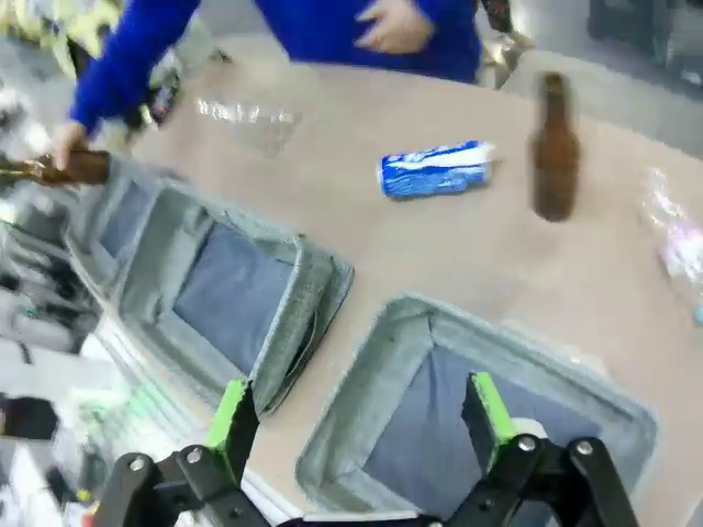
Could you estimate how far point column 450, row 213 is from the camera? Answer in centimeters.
Approximately 45.8 centimeters.
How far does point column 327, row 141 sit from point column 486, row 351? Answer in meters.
Just about 0.378 meters.
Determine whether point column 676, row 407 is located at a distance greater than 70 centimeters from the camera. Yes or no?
no
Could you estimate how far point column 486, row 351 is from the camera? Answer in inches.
The camera is 15.0 inches from point column 486, row 351.
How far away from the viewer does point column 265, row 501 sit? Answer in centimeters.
57.1 centimeters, roughly.
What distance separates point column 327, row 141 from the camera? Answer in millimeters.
573 millimeters, roughly.
